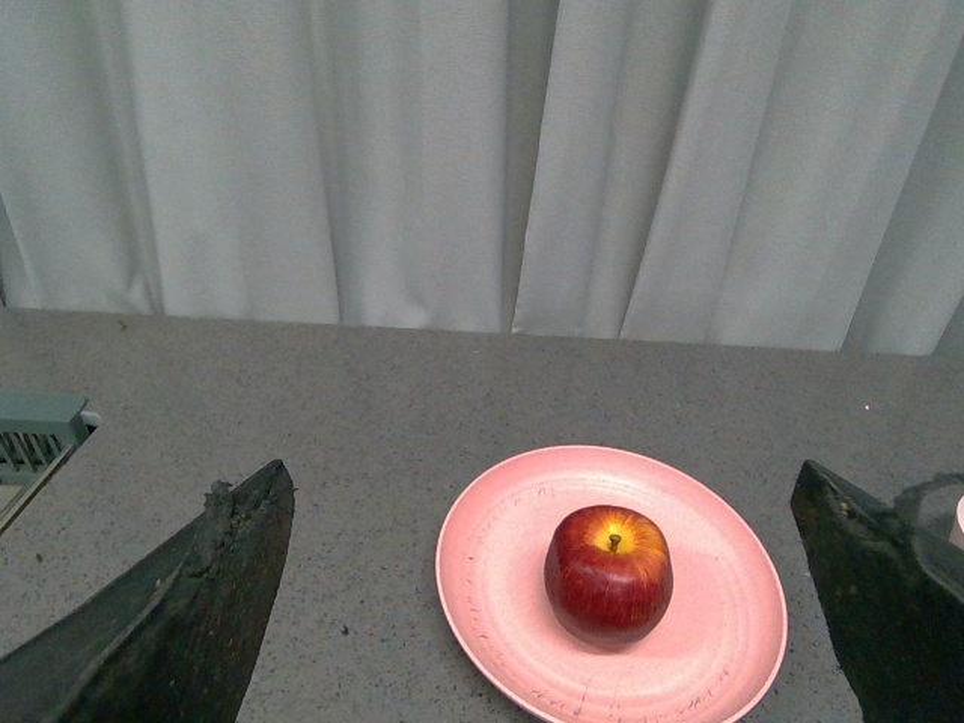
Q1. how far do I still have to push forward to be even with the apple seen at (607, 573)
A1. ~15.7 cm

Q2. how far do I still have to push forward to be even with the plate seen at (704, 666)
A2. ~14.8 cm

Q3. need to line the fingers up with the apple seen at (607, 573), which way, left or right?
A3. right

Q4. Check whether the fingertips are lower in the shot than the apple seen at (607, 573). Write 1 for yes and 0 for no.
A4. 0

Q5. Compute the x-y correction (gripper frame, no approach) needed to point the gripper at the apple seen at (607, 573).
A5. 6.1 cm to the right, 20.1 cm down

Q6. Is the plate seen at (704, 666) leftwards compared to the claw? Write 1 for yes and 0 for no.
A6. 0

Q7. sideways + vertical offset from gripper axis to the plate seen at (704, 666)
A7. 12.7 cm to the right, 27.4 cm down

